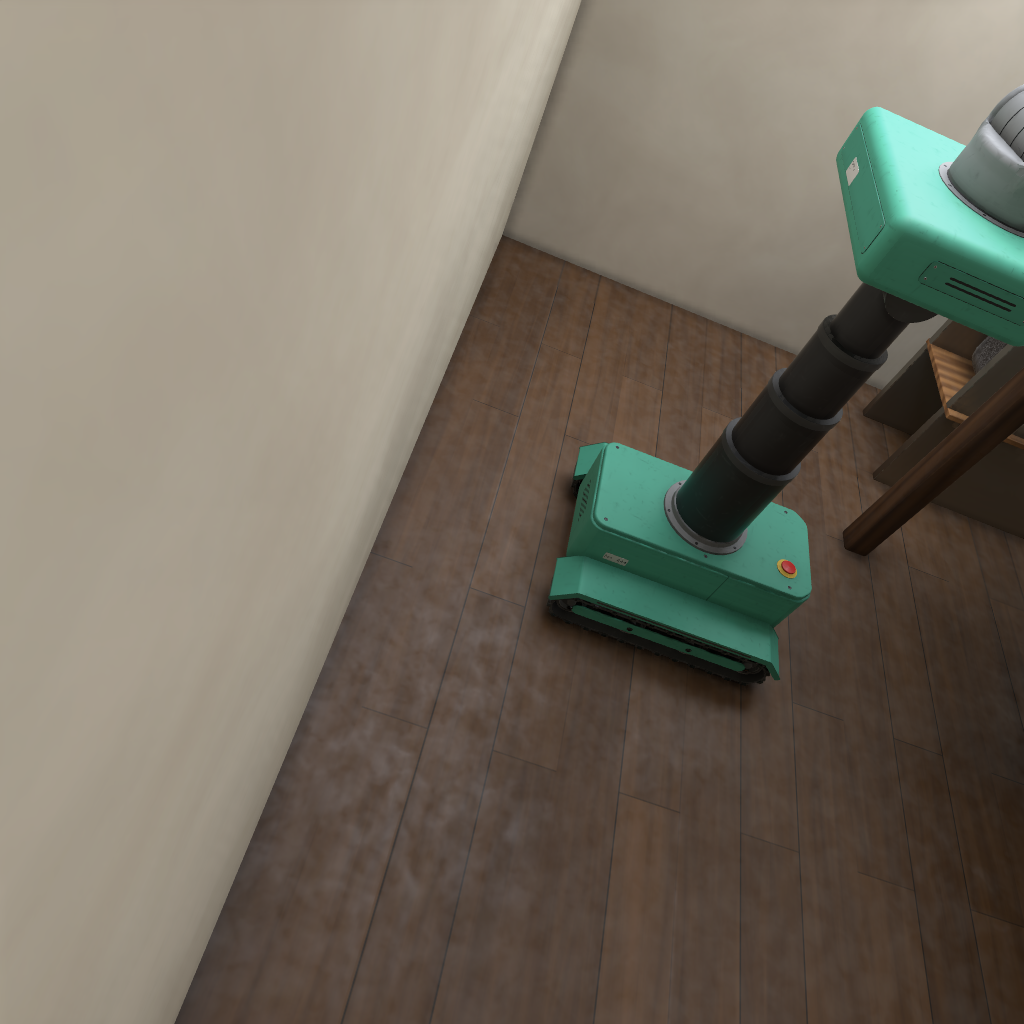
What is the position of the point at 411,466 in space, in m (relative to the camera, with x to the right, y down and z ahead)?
(-0.237, -0.108, 1.803)

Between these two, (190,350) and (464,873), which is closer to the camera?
(190,350)

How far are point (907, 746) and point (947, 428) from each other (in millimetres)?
919

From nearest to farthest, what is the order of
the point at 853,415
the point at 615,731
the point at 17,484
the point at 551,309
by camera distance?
the point at 17,484 < the point at 615,731 < the point at 551,309 < the point at 853,415

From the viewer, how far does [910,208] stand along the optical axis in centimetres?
95.5

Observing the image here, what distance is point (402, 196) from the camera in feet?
1.59

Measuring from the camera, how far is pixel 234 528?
36.6 cm

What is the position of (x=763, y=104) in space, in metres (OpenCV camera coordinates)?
(0.685, -1.110, 2.080)

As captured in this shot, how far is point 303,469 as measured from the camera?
0.49 metres

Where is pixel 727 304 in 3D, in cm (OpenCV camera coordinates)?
(71.8, -69.1, 254.1)

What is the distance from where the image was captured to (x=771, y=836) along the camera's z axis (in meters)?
1.52

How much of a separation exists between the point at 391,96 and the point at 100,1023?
1.915ft

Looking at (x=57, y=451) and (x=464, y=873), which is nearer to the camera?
(x=57, y=451)

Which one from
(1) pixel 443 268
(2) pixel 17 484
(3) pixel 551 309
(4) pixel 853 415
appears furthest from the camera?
(4) pixel 853 415

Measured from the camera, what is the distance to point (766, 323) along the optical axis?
2564 millimetres

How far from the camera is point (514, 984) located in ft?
4.01

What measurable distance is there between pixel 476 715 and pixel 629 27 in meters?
1.79

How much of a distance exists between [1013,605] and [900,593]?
15.81 inches

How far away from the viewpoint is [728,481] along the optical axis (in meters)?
1.48

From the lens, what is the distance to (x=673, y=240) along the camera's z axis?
2415 millimetres

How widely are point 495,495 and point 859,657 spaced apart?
979 mm

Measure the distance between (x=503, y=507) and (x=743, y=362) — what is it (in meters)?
1.14

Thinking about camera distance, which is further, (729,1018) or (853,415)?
(853,415)
